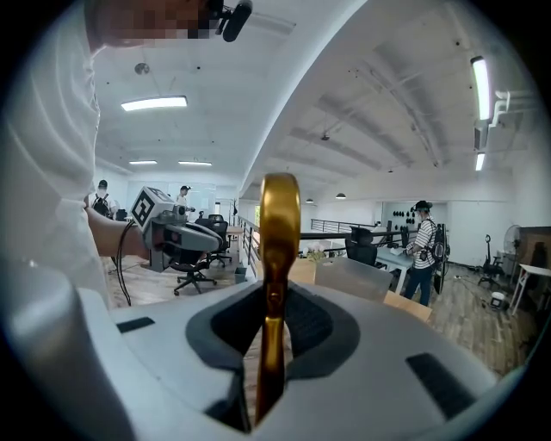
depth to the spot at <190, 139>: 3607 millimetres
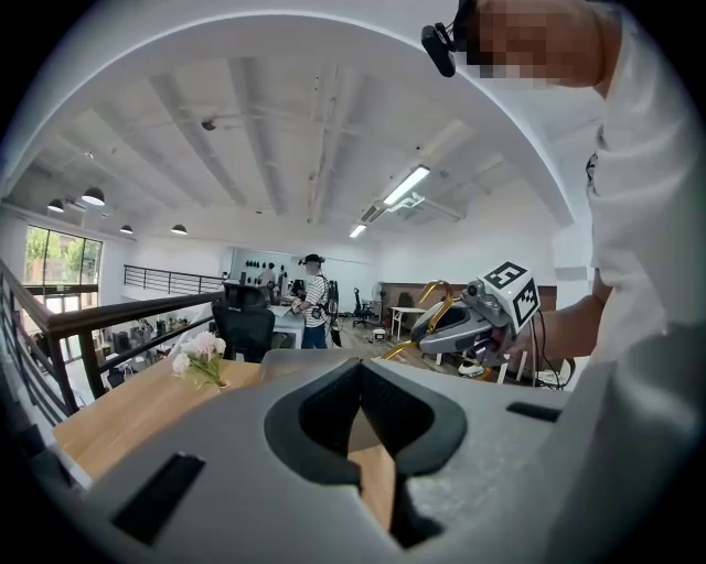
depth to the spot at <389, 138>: 2047 millimetres
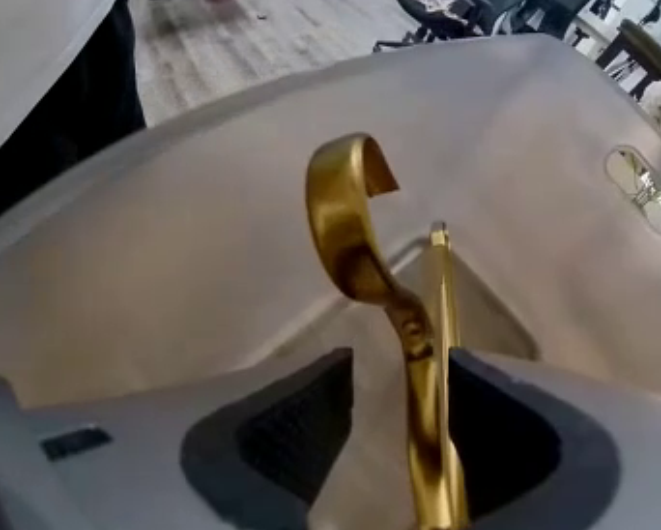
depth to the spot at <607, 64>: 448 millimetres
